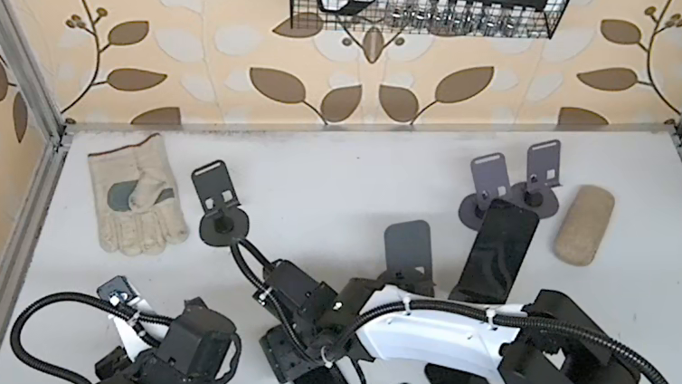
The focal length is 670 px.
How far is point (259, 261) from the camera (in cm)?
83.8
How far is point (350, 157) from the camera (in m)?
1.204
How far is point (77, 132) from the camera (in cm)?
124.3
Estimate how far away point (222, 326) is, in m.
0.652
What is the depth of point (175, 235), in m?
1.064
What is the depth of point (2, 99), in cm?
111.5
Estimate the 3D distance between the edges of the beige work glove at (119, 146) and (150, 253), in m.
0.240
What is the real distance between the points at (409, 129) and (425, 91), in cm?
8.5
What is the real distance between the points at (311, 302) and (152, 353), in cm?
19.0
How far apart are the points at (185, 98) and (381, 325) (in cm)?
71.1
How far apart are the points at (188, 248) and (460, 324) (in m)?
0.591
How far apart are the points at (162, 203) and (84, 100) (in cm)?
28.6
